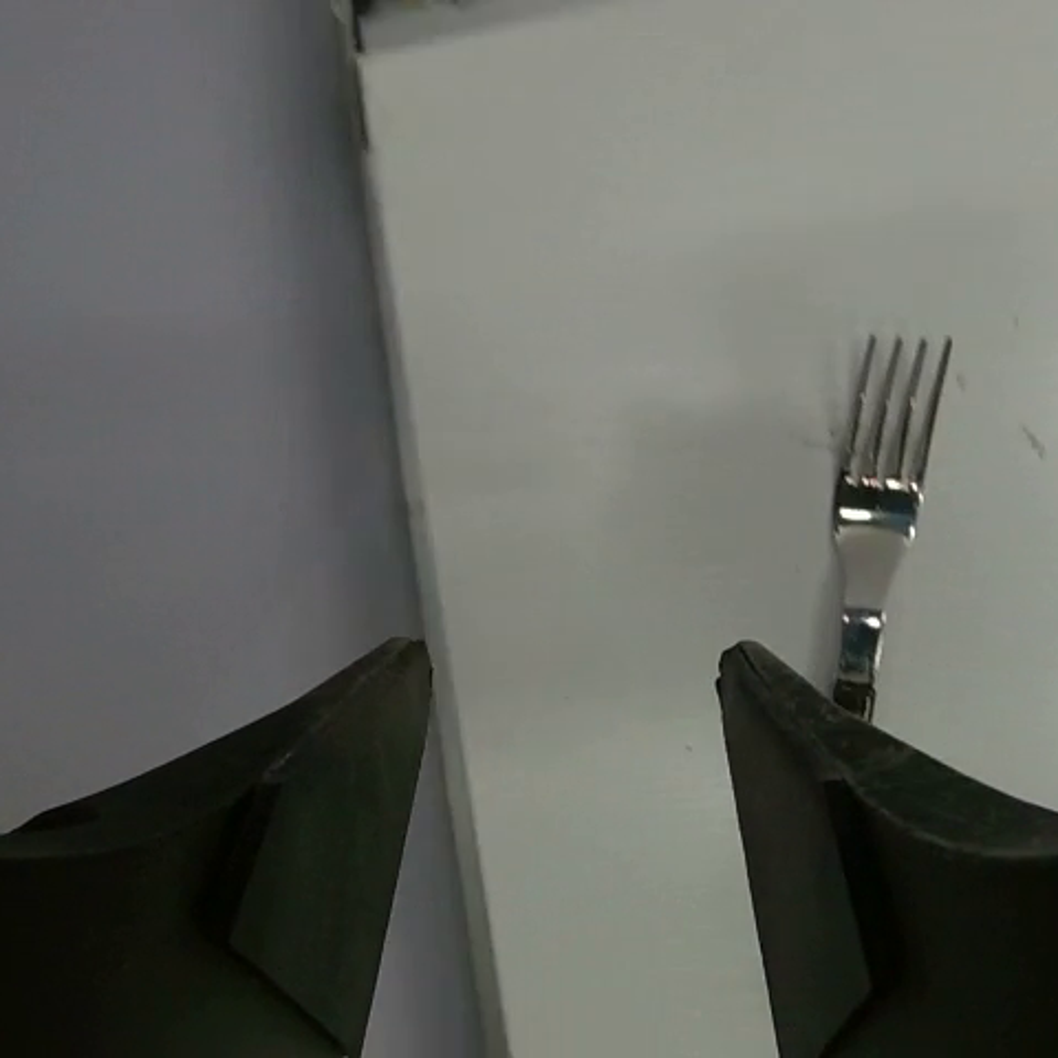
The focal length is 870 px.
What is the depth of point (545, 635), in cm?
26.6
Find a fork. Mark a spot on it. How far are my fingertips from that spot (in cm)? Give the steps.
Where the fingertips would meet: pixel (567, 635), depth ≈ 14.9 cm
Fork: pixel (887, 446), depth ≈ 23.7 cm
Forward = object depth - fingertip depth = 23.7 - 14.9 = 8.8 cm
Right of the fingertips ≈ 8.4 cm
Down from the fingertips ≈ -4.2 cm
Total distance = √(forward² + right² + down²) = √(8.8² + 8.4² + (-4.2)²) = 12.9 cm
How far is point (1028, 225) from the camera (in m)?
0.22
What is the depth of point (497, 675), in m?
0.27
